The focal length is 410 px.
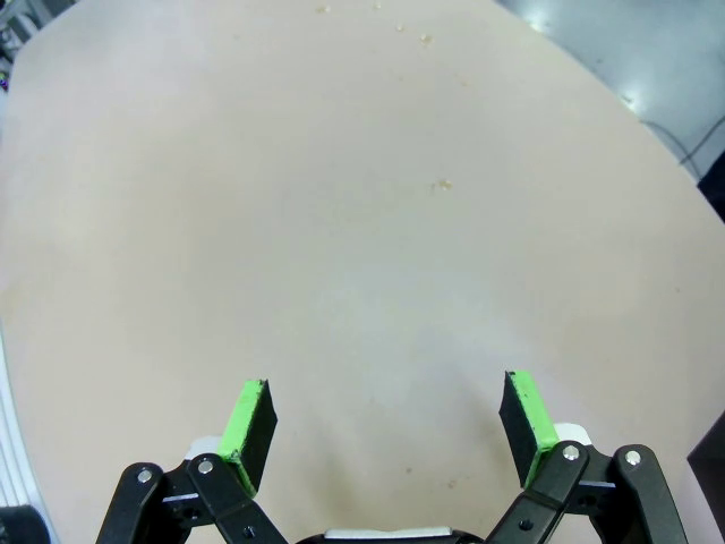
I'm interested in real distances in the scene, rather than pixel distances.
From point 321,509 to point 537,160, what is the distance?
281 mm

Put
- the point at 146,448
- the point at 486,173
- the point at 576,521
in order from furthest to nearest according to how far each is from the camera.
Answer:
1. the point at 486,173
2. the point at 146,448
3. the point at 576,521

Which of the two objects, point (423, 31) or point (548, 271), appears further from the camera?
point (423, 31)

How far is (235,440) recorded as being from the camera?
0.107 metres

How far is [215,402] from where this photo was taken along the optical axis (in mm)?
245

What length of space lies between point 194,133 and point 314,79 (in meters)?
0.115

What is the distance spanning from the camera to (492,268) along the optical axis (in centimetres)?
25.7

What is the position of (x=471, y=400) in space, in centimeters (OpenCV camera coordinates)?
(6.4, 7.0, 23.1)

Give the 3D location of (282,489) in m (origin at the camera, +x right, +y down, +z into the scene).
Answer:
(-0.048, 0.125, 0.223)

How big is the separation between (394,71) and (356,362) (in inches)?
9.67

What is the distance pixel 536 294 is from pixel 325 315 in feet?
0.445

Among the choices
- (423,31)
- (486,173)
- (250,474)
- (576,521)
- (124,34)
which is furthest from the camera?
(124,34)

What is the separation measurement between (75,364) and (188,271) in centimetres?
12.5

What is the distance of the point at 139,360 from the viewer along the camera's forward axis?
26.0 cm

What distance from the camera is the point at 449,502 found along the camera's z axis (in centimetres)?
21.2

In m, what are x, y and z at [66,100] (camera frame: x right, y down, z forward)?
(-0.373, -0.228, 0.385)

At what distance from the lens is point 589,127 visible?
0.289 metres

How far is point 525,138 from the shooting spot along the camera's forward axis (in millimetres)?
289

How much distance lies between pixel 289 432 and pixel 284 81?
28.9cm

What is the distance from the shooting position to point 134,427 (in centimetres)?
24.3

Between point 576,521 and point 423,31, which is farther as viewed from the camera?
point 423,31

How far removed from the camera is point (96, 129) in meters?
0.351

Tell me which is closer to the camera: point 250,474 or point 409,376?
point 250,474
